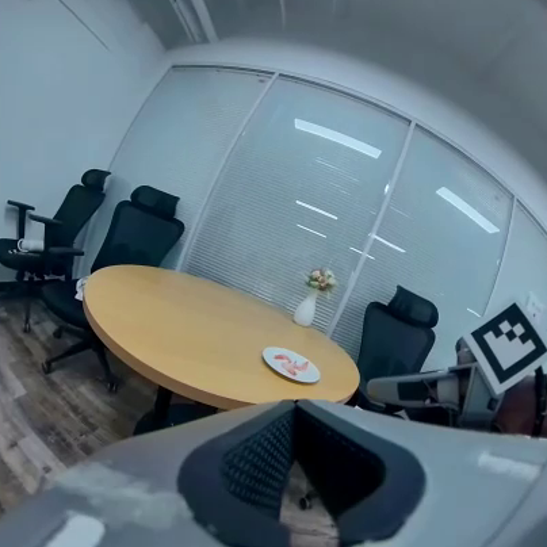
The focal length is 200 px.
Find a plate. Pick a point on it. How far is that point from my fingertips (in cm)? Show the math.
Where the fingertips would meet: pixel (299, 386), depth ≈ 11.0 cm
Plate: pixel (285, 362), depth ≈ 49.2 cm
Forward = object depth - fingertip depth = 49.2 - 11.0 = 38.2 cm
Right of the fingertips ≈ -0.9 cm
Down from the fingertips ≈ 11.9 cm
Distance = sqrt(forward^2 + right^2 + down^2) = sqrt(38.2^2 + (-0.9)^2 + 11.9^2) = 40.0 cm
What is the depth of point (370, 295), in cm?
122.1
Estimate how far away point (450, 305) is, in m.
1.182
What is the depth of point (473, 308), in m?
1.169
